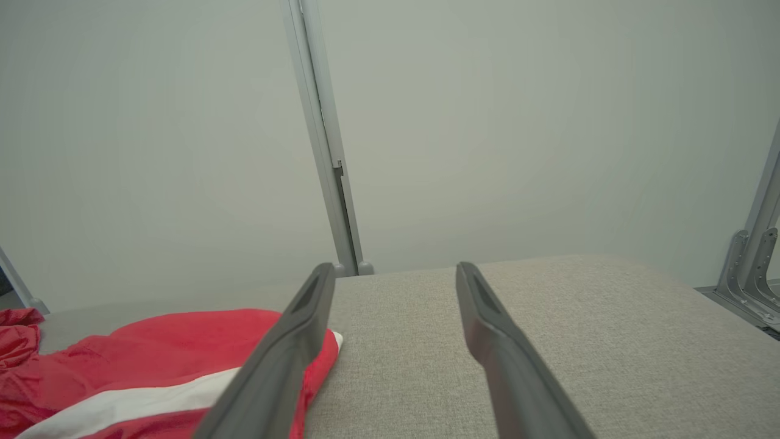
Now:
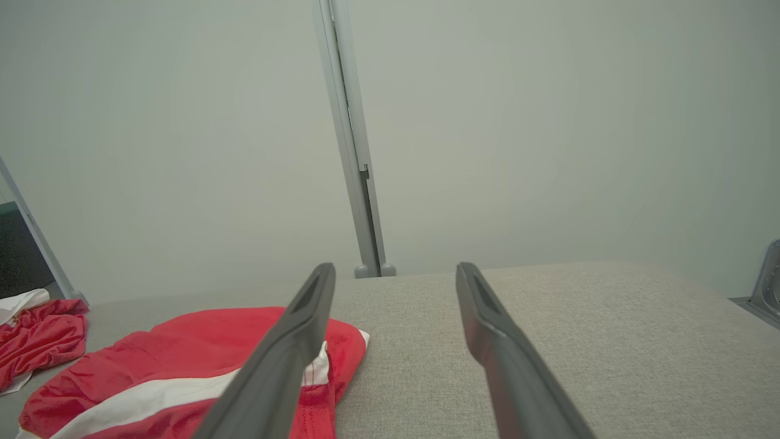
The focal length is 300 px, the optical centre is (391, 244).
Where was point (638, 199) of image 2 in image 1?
[608, 193]
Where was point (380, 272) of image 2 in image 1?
[357, 270]
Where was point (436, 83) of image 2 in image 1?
[409, 78]
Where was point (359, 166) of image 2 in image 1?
[333, 163]
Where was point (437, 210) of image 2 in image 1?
[414, 207]
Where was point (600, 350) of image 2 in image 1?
[572, 345]
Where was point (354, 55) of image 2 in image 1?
[325, 49]
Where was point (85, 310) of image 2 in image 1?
[40, 319]
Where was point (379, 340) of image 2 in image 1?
[351, 343]
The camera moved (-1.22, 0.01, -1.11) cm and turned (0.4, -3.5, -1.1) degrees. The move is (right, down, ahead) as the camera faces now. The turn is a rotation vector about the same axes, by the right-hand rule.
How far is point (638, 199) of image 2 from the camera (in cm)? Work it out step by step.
Match in image 1: (608, 193)
Lens distortion: small
Without the rotation = (608, 193) rotated by (-0.4, 3.5, 1.1) degrees = (638, 197)
Shift in y = 197 - 199 = -2 px, too small to triangulate
Depth ~ 66.7 cm
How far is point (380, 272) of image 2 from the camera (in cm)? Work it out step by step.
Match in image 1: (357, 270)
Lens distortion: small
Without the rotation = (357, 270) rotated by (-0.4, 3.5, 1.1) degrees = (375, 271)
Shift in x = 375 - 380 = -5 px, too small to triangulate
Depth ~ 83.0 cm
